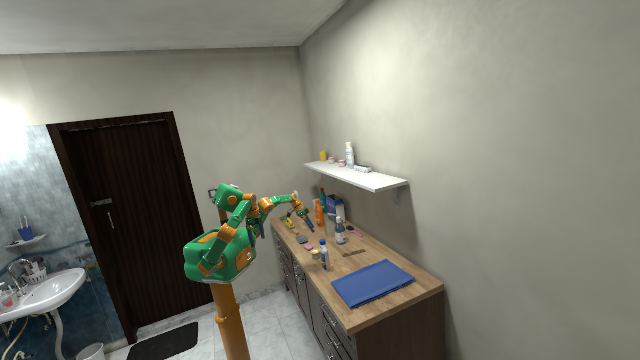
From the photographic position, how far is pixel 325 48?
2130 mm

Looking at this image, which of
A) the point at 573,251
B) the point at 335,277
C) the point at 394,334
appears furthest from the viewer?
the point at 335,277

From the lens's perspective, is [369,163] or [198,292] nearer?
[369,163]

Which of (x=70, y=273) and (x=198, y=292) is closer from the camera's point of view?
(x=70, y=273)

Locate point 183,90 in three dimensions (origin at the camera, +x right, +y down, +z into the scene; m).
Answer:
(-1.212, -0.795, 2.308)

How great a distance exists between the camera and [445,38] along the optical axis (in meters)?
1.126

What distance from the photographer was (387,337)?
1.342m

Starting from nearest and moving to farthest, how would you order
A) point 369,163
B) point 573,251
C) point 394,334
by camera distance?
1. point 573,251
2. point 394,334
3. point 369,163

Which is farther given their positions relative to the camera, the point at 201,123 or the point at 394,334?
the point at 201,123

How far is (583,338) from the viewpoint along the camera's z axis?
2.922 ft

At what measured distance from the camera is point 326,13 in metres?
1.883

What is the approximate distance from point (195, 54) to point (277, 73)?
29.16 inches

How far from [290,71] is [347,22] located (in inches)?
39.45

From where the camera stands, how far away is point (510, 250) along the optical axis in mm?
1061

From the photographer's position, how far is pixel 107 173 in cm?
229.3

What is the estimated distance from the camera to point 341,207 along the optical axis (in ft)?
7.734

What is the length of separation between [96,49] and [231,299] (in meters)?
2.126

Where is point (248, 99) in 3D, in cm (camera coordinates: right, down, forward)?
(-69.7, -78.5, 253.3)

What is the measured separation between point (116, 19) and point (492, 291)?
8.190 feet

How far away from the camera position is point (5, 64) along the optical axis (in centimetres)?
185.5

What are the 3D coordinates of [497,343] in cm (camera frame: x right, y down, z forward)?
(82.8, 76.3, 121.3)

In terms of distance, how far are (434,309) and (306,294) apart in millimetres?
976

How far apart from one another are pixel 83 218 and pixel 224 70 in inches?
68.88
